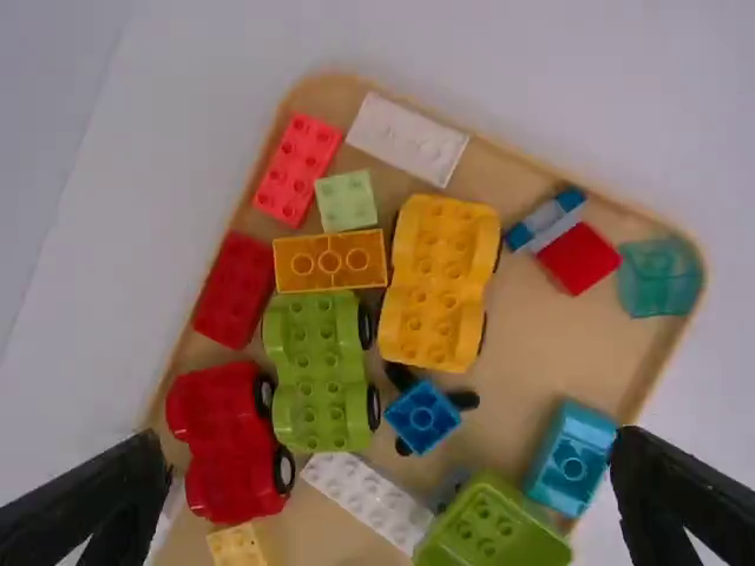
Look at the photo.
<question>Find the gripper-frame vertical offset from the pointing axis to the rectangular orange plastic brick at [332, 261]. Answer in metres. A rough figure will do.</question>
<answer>down by 0.03 m</answer>
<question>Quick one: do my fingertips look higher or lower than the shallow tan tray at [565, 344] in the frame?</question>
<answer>lower</answer>
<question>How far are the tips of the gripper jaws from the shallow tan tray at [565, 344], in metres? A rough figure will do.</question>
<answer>about 0.21 m</answer>
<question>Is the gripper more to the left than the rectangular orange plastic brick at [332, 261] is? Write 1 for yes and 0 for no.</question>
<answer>0</answer>
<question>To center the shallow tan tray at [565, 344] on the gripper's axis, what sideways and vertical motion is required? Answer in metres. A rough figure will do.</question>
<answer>right by 0.11 m, down by 0.08 m</answer>
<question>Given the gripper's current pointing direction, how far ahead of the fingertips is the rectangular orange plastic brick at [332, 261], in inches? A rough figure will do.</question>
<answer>about 7 in</answer>
